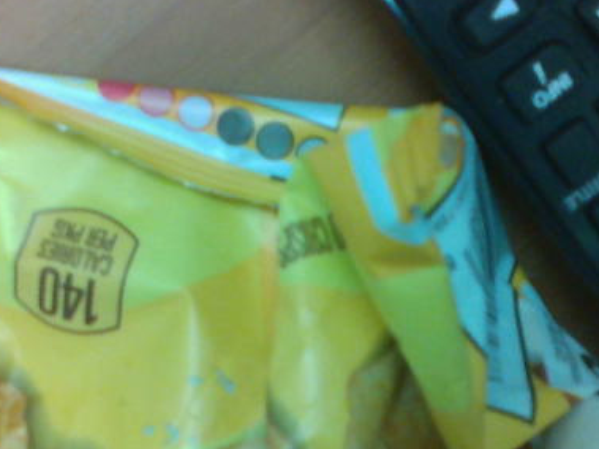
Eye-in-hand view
Find the distance between the chip bag located at [233, 381] and the camera. In centimeters, please.
=> 10.9 cm.
Tell me the distance from the camera to the point at [122, 271]. In centimeters, please.
=> 11.5 cm.
Which has the lower depth value, the point at [577, 298] or the point at [204, 437]?
=> The point at [204, 437].
Tell me the distance between the point at [460, 190] and the chip bag located at [233, 381]. In centimeters, please.
=> 3.4 cm.
Tell me how far into the scene the point at [79, 279] sits, measured from the camera. In centimeters, please.
=> 11.6 cm.
Let me know the depth of the point at [247, 81]. In centimeters, please.
=> 13.3 cm.
Checking: how far is the point at [460, 190] from my camera right now in centimeters?
=> 10.8 cm.
Quick one: depth of the point at [244, 424] in centimeters?
=> 10.7 cm.
